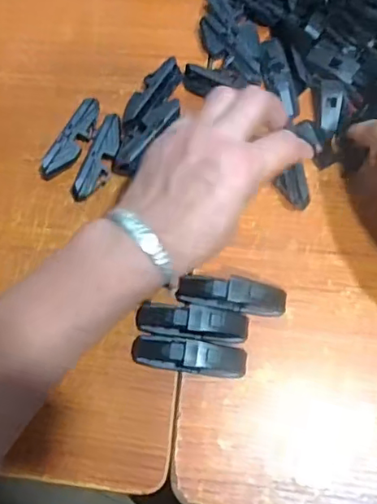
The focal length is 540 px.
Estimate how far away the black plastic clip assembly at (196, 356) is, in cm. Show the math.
Edges: (131, 348), (246, 365)
True size ≈ 7.8 cm
Size in pixels = √((246 − 131)² + (365 − 348)²) = 116 px
Depth = focal length × true size ÷ size in pixels = 540 × 7.8 ÷ 116 = 36.3 cm
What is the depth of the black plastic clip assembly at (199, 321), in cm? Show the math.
Edges: (136, 315), (247, 327)
True size ≈ 7.7 cm
Size in pixels = √((247 − 136)² + (327 − 315)²) = 112 px
Depth = focal length × true size ÷ size in pixels = 540 × 7.7 ÷ 112 = 37.1 cm
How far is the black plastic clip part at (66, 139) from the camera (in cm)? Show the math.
Edges: (98, 101), (44, 180)
True size ≈ 7.6 cm
Size in pixels = √((98 − 44)² + (180 − 101)²) = 96 px
Depth = focal length × true size ÷ size in pixels = 540 × 7.6 ÷ 96 = 42.8 cm
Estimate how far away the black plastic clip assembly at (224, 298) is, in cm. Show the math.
Edges: (179, 283), (286, 302)
True size ≈ 7.6 cm
Size in pixels = √((286 − 179)² + (302 − 283)²) = 109 px
Depth = focal length × true size ÷ size in pixels = 540 × 7.6 ÷ 109 = 37.7 cm
